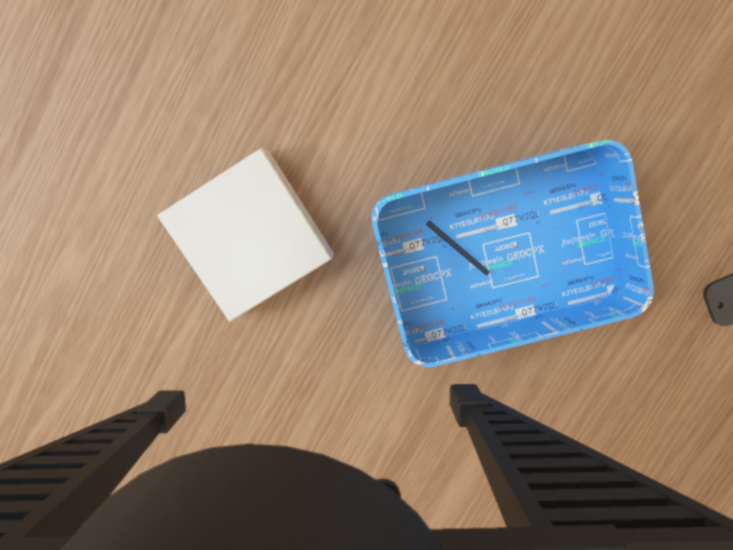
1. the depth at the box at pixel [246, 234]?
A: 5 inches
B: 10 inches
B
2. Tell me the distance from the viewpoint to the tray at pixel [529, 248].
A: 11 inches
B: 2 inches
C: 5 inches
A
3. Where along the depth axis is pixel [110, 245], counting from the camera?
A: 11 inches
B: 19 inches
A
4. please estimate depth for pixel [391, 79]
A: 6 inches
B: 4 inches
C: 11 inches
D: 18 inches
C
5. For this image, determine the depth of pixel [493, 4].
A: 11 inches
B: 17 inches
A
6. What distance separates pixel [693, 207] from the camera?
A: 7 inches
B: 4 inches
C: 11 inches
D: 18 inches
C
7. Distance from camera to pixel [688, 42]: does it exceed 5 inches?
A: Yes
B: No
A
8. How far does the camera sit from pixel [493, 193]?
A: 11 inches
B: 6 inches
A
